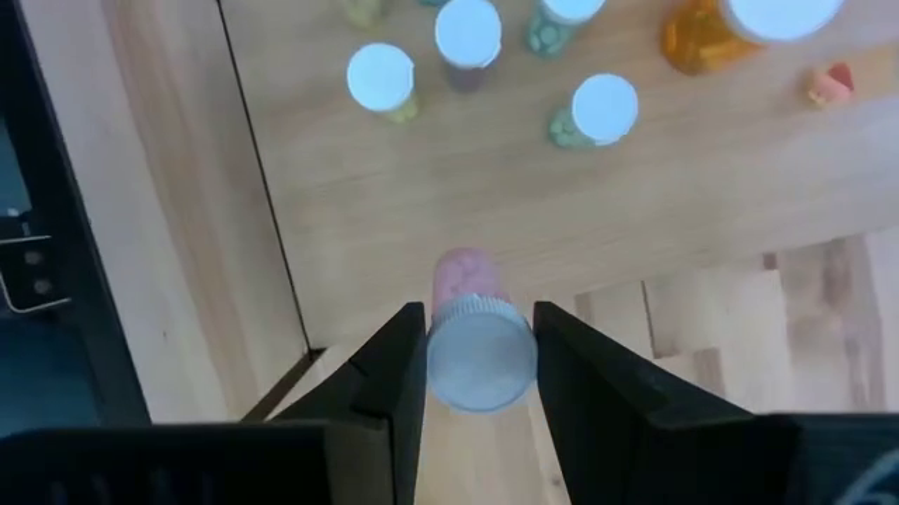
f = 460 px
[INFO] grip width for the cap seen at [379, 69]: 0.026 metres
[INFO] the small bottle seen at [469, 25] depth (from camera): 0.178 metres
